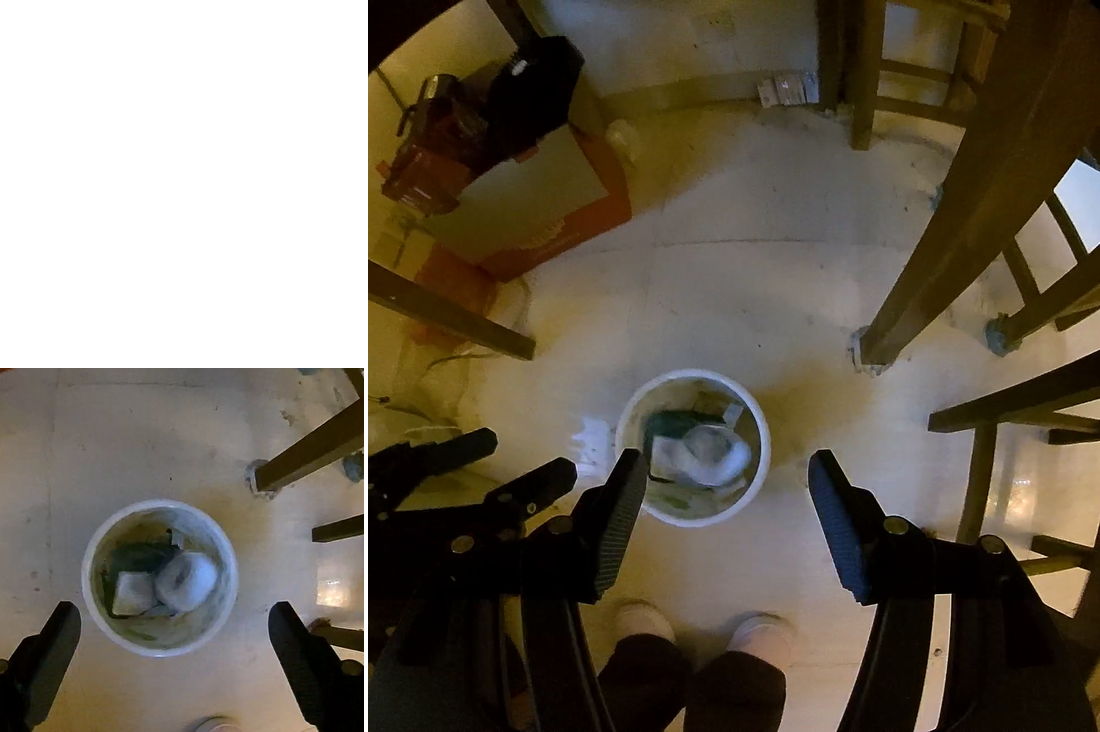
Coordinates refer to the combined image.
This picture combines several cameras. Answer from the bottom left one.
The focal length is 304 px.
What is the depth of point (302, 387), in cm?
63.7
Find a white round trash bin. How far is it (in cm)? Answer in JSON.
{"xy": [96, 605], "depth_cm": 31.7}
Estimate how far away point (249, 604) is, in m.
0.528
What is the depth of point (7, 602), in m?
0.436
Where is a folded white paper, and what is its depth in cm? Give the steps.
Location: (131, 593)
Edge pixels: (114, 593), (155, 595)
Size in pixels = sqrt((155 - 114)**2 + (595 - 593)**2) = 41 px
True size ~ 4.9 cm
Distance = focal length * true size / size in pixels = 304 * 4.9 / 41 = 36.3 cm
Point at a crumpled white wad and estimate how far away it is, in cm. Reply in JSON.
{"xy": [187, 580], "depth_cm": 35.9}
